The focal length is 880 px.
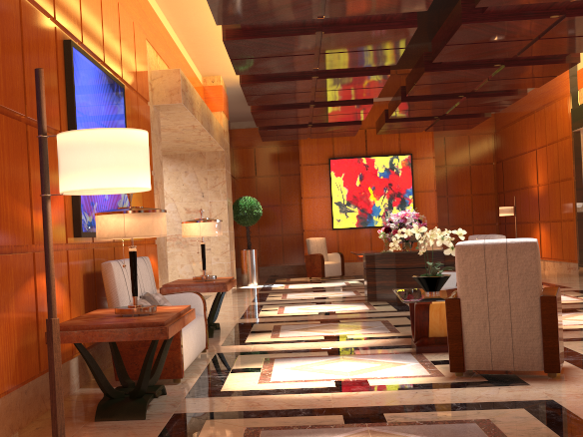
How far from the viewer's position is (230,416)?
5.25 metres

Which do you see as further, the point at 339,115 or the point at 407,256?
the point at 339,115

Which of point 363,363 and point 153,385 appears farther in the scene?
point 363,363

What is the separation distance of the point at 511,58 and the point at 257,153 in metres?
11.8

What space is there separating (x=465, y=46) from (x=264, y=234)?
13180mm

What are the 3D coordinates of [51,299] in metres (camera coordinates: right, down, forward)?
(-0.79, 0.27, 2.86)

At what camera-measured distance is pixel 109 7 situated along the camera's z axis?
8194 millimetres

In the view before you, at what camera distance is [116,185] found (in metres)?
2.76

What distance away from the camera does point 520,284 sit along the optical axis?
6.08m

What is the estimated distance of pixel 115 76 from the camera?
8406 mm

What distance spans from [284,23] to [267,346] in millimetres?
3590

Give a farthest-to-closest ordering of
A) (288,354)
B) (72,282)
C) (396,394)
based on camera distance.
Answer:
(288,354) > (72,282) > (396,394)

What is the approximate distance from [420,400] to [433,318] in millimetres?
2144

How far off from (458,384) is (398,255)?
696cm

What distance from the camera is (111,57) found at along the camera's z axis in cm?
816

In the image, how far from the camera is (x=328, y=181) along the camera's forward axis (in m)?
21.6

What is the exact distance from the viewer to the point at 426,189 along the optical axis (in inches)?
849

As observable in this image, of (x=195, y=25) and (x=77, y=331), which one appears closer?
(x=77, y=331)

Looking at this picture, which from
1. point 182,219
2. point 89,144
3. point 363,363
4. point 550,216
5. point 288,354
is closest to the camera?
point 89,144

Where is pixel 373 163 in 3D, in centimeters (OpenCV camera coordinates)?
(197, -133, 2153)

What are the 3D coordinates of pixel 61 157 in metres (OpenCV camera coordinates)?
(-0.74, -0.20, 2.81)

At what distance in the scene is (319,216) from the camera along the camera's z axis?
21.6 metres

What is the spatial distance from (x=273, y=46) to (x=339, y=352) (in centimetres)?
415
